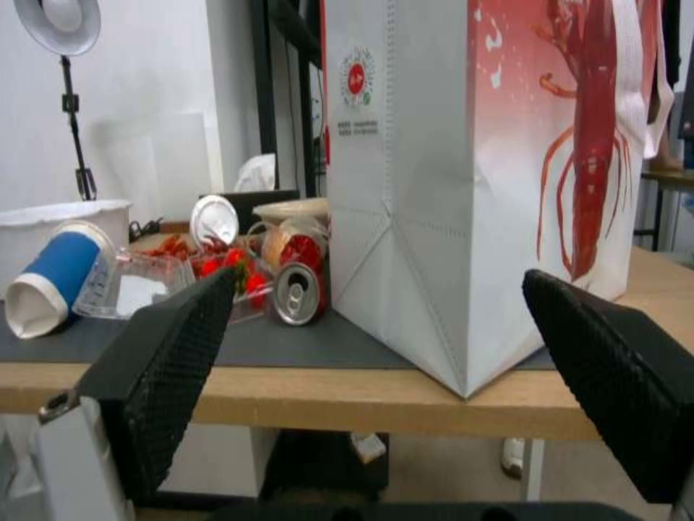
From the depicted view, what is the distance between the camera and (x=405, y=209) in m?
0.28

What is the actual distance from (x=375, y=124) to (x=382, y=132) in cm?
1.2

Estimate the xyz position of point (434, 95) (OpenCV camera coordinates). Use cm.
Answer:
(6.1, -8.7, 23.9)

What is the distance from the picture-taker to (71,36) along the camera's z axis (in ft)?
2.12

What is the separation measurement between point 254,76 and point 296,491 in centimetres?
101.9

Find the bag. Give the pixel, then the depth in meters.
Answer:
(434, 181), 0.249 meters

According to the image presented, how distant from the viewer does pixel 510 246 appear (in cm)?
23.6

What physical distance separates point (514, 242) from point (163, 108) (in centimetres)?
94.7

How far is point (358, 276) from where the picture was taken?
13.77 inches

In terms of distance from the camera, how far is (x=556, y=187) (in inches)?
10.08

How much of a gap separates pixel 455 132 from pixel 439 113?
1.8 cm

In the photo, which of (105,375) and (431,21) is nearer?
(105,375)

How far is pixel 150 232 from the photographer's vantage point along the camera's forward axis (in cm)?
89.4

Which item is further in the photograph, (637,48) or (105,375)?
(637,48)

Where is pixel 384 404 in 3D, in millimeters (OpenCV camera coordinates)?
(28, 75, 251)

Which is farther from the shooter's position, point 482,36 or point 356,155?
point 356,155

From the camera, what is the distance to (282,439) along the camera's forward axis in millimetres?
1286

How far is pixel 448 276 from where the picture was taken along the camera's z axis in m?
0.24
